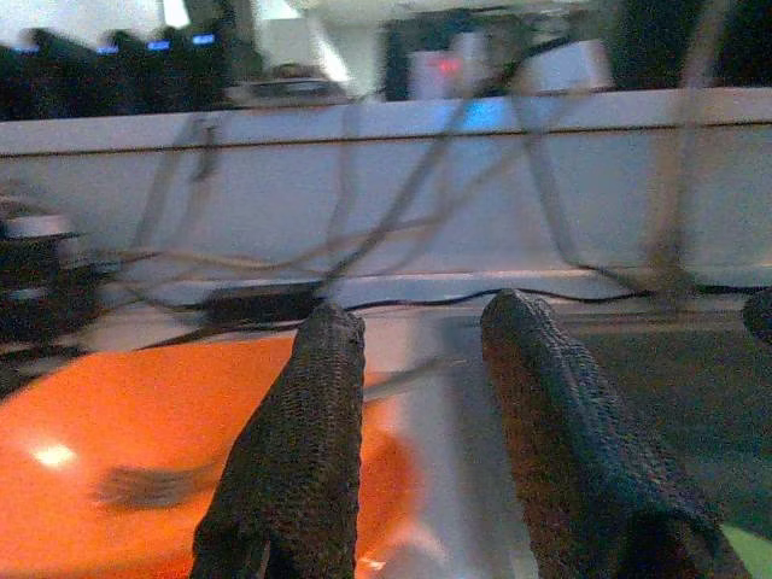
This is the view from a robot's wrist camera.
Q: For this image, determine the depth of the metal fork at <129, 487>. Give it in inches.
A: 9.6in
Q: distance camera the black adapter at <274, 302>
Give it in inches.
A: 20.6in
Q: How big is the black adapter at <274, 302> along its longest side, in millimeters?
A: 128mm
